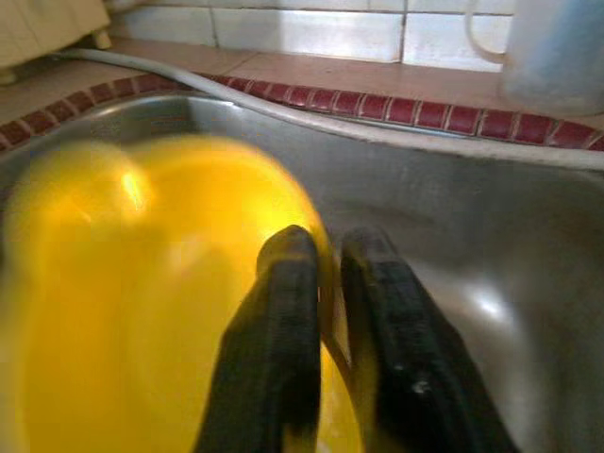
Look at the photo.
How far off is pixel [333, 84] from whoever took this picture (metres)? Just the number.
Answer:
0.288
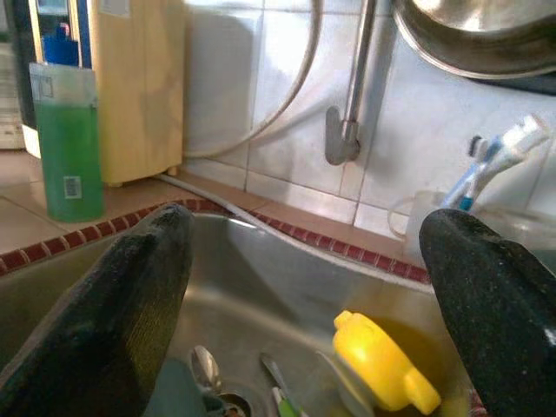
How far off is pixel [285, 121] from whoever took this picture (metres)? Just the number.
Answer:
0.516
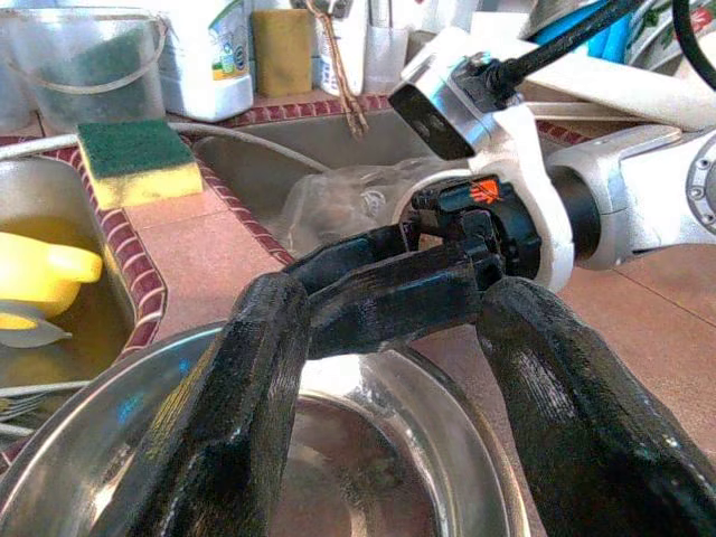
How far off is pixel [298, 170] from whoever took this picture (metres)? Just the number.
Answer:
0.519
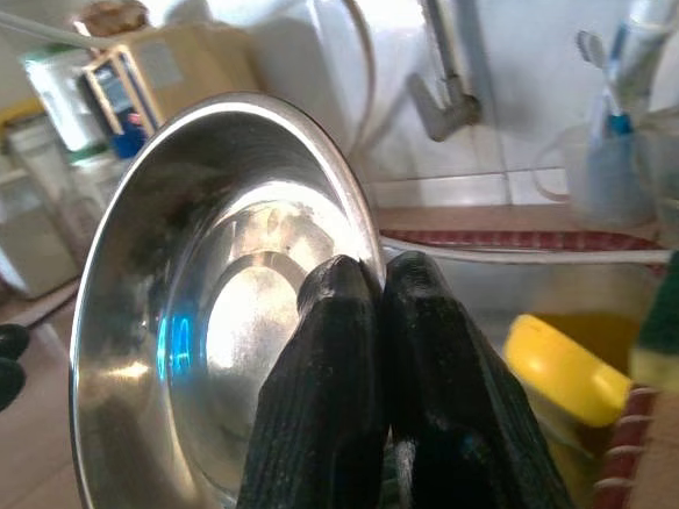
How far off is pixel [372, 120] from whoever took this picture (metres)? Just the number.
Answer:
0.564
